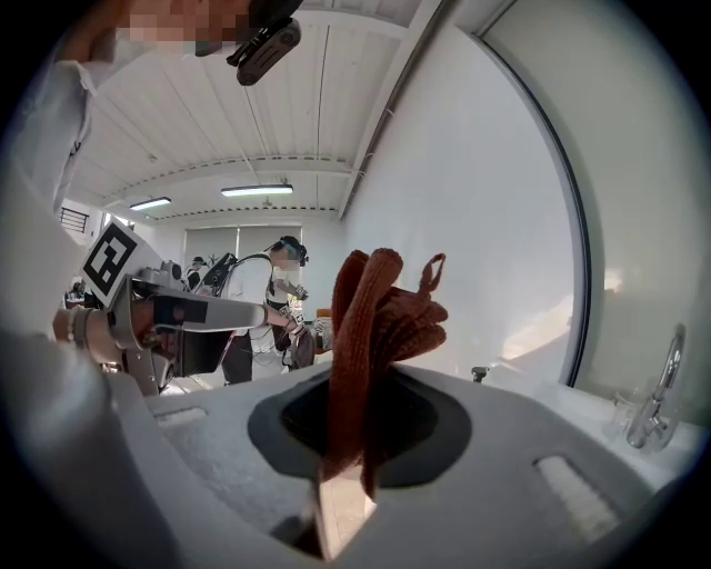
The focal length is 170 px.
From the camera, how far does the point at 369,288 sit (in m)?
0.082

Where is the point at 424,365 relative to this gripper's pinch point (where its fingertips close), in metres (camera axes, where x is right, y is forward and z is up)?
(0.414, 0.794, -0.468)

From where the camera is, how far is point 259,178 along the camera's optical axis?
7.662 feet

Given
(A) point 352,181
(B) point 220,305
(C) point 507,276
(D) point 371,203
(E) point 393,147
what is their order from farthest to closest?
1. (A) point 352,181
2. (D) point 371,203
3. (E) point 393,147
4. (C) point 507,276
5. (B) point 220,305

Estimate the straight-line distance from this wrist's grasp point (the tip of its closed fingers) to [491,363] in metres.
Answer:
0.691

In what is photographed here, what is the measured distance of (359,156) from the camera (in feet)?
6.241

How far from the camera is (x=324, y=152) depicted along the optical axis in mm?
2046

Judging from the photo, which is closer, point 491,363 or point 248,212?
point 491,363

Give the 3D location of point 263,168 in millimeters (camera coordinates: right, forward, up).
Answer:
(-1362, 2005, 1610)

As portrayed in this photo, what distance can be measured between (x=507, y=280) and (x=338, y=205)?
3.783 m

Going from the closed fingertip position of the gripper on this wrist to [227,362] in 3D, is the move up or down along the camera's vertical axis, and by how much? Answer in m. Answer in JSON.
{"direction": "down", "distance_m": 0.580}

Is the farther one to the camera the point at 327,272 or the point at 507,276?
the point at 327,272

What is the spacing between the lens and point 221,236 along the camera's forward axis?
3.260 metres

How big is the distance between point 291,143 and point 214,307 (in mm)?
2602

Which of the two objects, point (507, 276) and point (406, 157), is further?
point (406, 157)

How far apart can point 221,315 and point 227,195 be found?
3085 millimetres

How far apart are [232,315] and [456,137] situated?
1.076 metres

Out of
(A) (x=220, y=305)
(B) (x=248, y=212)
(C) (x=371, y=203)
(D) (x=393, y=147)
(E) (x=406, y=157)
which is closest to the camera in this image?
(A) (x=220, y=305)

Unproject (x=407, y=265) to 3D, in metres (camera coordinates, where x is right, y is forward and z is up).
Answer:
(0.357, 1.164, 0.096)

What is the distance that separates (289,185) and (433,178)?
7.425 feet

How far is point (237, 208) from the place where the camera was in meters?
3.270

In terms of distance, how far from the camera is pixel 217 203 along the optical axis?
287.9 centimetres

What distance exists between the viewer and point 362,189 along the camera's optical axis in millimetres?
2454

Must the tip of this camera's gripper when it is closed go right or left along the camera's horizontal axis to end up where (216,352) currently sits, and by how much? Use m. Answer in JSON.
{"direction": "left", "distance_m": 0.140}

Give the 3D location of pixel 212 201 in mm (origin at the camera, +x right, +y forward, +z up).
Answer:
(-3114, 2764, 1657)

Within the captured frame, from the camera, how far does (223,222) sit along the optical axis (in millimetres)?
3251

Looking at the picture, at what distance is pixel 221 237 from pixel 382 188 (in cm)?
382.5
